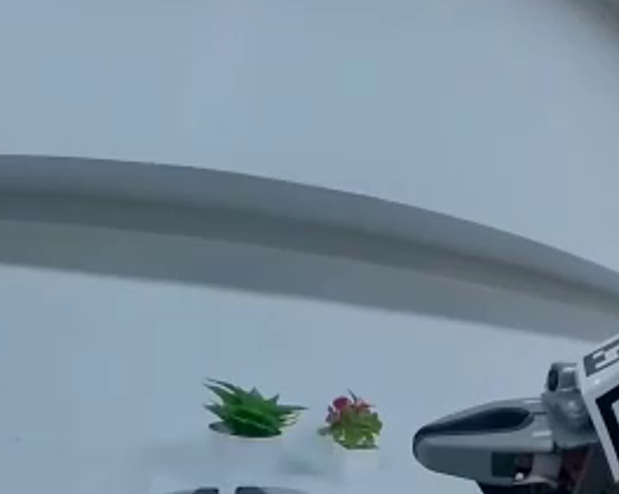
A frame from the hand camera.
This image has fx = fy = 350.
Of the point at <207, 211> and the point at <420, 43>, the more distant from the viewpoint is the point at <420, 43>.
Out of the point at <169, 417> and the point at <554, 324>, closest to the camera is the point at <169, 417>.
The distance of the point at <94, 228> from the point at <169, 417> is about 39.2 cm.
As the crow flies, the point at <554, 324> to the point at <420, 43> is 79.9 cm.
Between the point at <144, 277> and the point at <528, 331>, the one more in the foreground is the point at <144, 277>.
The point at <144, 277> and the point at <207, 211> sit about 17.9 cm from each other.
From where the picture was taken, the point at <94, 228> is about 60.4 cm away.
